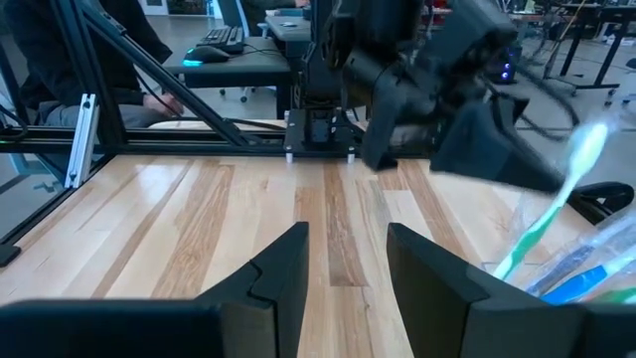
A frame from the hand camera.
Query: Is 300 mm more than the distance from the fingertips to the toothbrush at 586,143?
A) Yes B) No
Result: A) Yes
